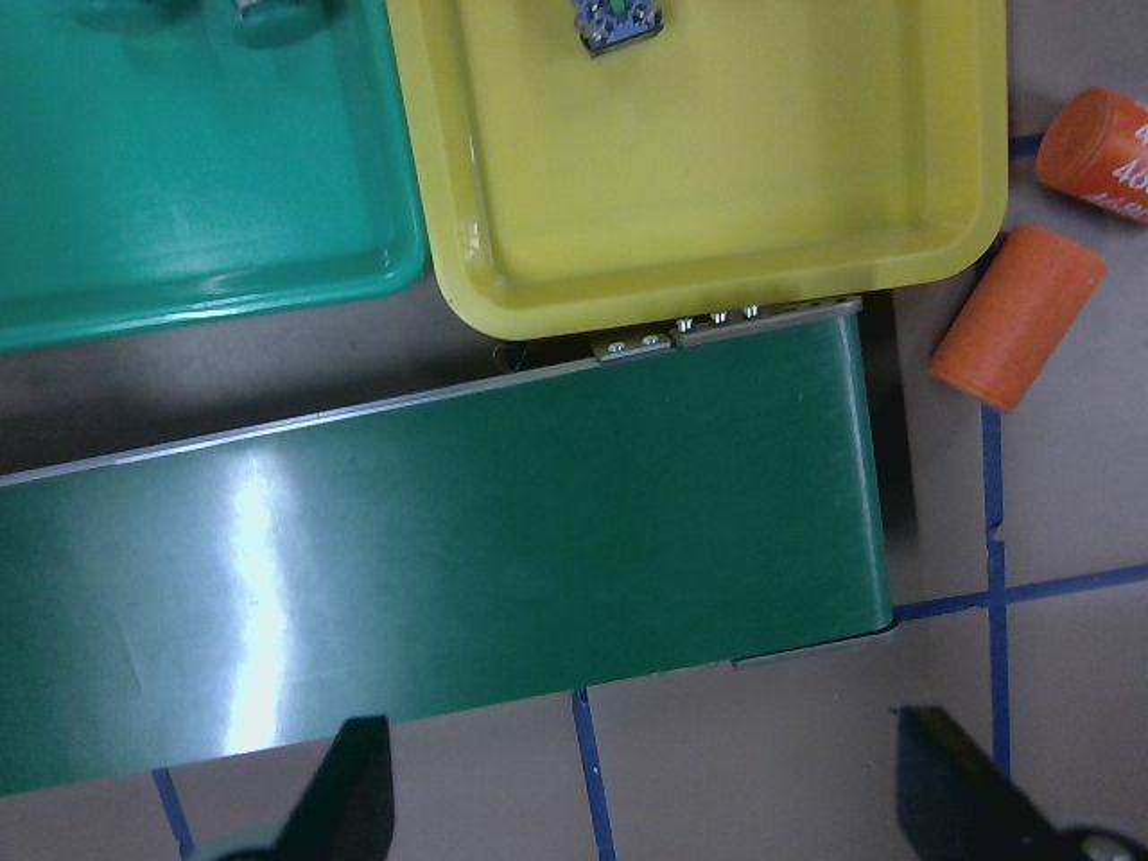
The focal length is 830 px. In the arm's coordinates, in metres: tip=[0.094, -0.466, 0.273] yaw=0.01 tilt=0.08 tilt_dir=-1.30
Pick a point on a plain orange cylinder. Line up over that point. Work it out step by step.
Plain orange cylinder: at (1043, 277)
Where the gripper would land: (595, 472)
Gap right in the image ≈ 0.215 m
Gap up in the image ≈ 0.080 m
Image right, in the arm's axes = (cos(yaw), sin(yaw)) = (cos(0.01), sin(0.01)) = (1.000, 0.010)
Image up, in the arm's axes = (-sin(yaw), cos(yaw)) = (-0.010, 1.000)
Move = gap right × image right + gap up × image up = 0.215 × (1.000, 0.010) + 0.080 × (-0.010, 1.000) = (0.214, 0.082) m
Goal = tip + move = (0.094, -0.466) + (0.214, 0.082) = (0.308, -0.384) m
Distance to move = √(0.214² + 0.082²) = 0.229 m
Lined up before moving (within 0.02 m)? 0.229 ≥ 0.02, so no
